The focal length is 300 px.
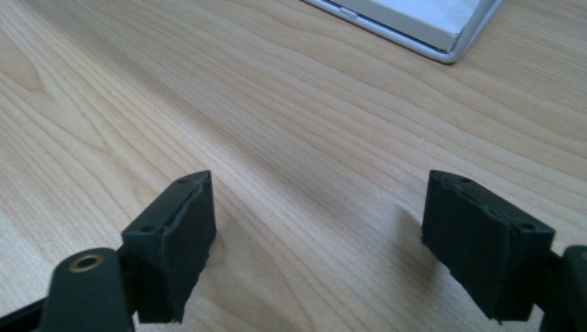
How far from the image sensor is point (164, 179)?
0.115 m

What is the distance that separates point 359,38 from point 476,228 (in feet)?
0.388

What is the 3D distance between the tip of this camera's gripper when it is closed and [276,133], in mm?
28

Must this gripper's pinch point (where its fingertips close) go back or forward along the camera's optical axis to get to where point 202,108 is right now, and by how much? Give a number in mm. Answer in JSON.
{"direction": "forward", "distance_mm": 19}

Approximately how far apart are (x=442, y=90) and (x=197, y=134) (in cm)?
11.0

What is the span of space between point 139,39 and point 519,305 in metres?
0.183

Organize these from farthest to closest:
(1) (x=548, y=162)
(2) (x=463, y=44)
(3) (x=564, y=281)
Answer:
(2) (x=463, y=44) > (1) (x=548, y=162) > (3) (x=564, y=281)

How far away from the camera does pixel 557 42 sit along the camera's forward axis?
15.0 cm

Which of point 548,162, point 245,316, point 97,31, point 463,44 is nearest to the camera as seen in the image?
point 245,316

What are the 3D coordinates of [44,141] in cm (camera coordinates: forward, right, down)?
(12.3, -10.2, -1.0)

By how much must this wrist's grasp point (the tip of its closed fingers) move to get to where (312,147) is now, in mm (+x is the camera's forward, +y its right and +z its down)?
(9, -1, -14)

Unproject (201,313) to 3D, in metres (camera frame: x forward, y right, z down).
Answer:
(0.092, -0.028, 0.045)

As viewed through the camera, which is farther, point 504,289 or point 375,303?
point 375,303

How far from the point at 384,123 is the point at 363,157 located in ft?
0.063

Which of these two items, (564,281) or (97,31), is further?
(97,31)

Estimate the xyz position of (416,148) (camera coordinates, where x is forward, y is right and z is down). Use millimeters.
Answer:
(120, 49, -7)

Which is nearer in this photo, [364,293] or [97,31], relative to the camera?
[364,293]

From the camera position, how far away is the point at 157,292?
0.061 meters

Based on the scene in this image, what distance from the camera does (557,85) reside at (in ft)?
0.445

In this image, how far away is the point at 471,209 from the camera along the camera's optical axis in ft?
0.221

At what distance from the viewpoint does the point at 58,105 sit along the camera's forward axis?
0.133 meters

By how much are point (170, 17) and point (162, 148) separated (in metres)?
0.086

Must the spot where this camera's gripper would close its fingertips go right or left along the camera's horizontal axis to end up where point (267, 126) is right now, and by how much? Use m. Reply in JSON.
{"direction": "left", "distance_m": 0.019}

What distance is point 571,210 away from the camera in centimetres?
10.6

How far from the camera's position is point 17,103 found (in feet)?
0.437

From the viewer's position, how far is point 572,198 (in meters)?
0.108

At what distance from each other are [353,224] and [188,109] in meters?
0.085
